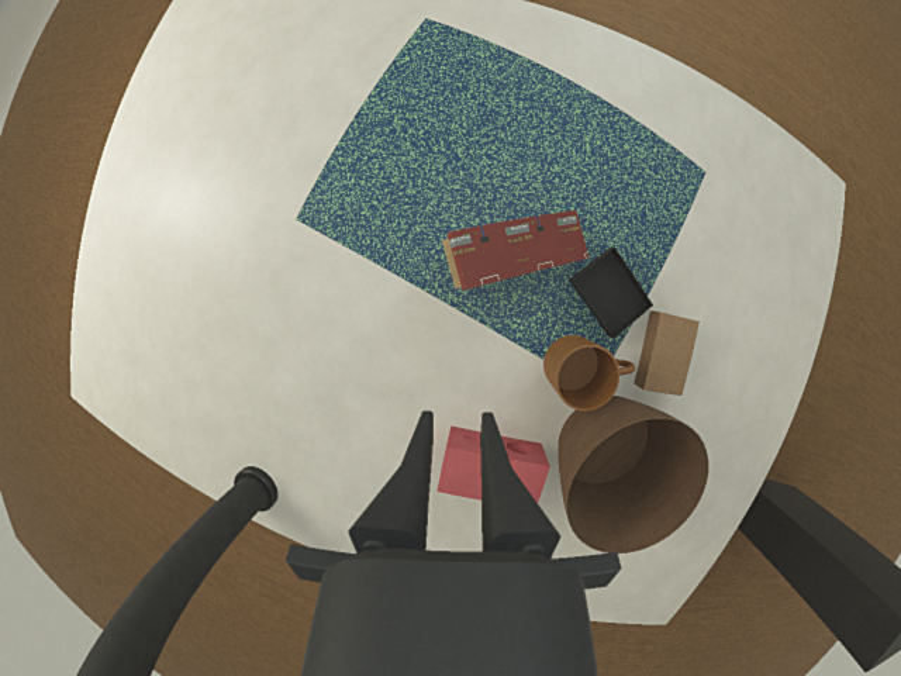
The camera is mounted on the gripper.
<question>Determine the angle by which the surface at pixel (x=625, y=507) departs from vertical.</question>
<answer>8°.</answer>
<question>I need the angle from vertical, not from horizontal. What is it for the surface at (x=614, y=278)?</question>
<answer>90°.</answer>
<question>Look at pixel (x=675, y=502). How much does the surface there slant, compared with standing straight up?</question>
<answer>5°.</answer>
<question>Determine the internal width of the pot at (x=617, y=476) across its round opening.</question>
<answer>19 cm.</answer>
